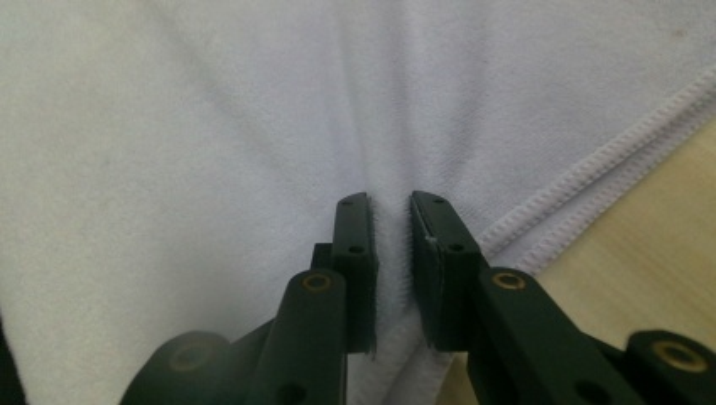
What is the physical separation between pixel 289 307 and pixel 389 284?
39 mm

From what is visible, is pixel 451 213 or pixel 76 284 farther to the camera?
pixel 76 284

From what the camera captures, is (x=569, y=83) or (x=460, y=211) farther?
(x=569, y=83)

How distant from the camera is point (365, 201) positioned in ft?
0.319

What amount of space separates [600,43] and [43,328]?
0.721 feet

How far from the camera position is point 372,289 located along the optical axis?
0.076m

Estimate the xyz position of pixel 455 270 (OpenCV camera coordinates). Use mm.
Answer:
(19, 14, 73)

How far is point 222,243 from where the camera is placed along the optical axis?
122 mm

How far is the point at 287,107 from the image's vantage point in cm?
14.7

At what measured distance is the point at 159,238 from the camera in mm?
131

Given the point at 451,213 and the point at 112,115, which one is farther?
the point at 112,115

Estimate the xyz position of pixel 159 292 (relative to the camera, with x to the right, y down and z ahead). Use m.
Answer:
(-0.064, 0.029, 0.118)

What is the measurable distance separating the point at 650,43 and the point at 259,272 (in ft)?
0.535

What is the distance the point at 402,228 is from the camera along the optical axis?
4.06 inches

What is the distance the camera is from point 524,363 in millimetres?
52

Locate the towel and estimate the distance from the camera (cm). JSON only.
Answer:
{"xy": [254, 108], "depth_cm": 14.9}

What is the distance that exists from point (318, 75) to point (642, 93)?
11.9 centimetres

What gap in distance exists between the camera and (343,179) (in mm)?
123
